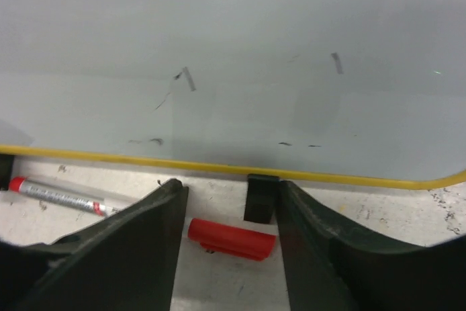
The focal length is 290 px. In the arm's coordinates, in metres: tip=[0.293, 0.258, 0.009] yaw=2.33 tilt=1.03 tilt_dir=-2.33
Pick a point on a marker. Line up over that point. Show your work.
Marker: pixel (54, 195)
Where the gripper would land: (231, 185)
Offset right in the picture: about -0.097 m
Offset up in the picture: about -0.006 m
Picture right, in the arm's axes = (cos(yaw), sin(yaw)) = (cos(2.33), sin(2.33)) = (-0.688, 0.725)
Picture up, in the arm's axes = (-sin(yaw), cos(yaw)) = (-0.725, -0.688)
Move = offset right * picture right + offset up * picture up = -0.097 * (-0.688, 0.725) + (-0.006) * (-0.725, -0.688) = (0.071, -0.066) m
New position = tip + move = (0.293, 0.258) + (0.071, -0.066) = (0.364, 0.192) m
Distance to move = sqrt(0.071^2 + (-0.066)^2) = 0.097 m
Lined up already (within 0.02 m)? 0.097 >= 0.02, so no
